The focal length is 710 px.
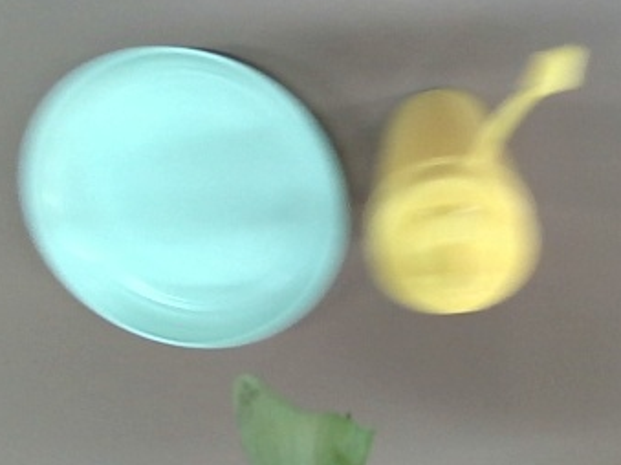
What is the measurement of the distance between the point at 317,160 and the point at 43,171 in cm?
17.2

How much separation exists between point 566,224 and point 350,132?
0.492 feet

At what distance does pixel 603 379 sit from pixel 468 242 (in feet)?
0.896

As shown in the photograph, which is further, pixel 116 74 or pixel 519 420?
pixel 519 420

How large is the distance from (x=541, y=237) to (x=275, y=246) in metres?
0.172

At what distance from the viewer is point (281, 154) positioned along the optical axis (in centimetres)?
43.9

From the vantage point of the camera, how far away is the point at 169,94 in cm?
43.5

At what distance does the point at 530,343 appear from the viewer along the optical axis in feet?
1.579

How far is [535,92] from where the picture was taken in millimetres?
412

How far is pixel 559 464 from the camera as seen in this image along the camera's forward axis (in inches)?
20.43

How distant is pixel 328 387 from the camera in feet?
1.696

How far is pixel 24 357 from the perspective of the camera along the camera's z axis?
0.539 metres

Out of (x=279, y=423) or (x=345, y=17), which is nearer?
(x=279, y=423)

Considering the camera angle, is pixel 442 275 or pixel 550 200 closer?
pixel 442 275

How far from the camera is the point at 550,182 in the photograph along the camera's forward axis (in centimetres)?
43.4

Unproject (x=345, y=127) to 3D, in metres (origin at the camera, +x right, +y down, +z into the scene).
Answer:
(0.022, -0.065, 0.438)

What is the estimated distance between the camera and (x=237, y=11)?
0.419m

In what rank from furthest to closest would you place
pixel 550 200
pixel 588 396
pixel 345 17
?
pixel 588 396, pixel 550 200, pixel 345 17

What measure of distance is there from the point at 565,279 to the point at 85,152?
0.319 meters

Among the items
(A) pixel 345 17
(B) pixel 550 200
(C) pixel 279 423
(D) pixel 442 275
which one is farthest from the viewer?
(B) pixel 550 200

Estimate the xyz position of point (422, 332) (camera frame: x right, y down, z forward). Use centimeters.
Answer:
(7.8, 6.9, 48.9)

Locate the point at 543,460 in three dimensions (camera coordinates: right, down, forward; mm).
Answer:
(175, 172, 520)
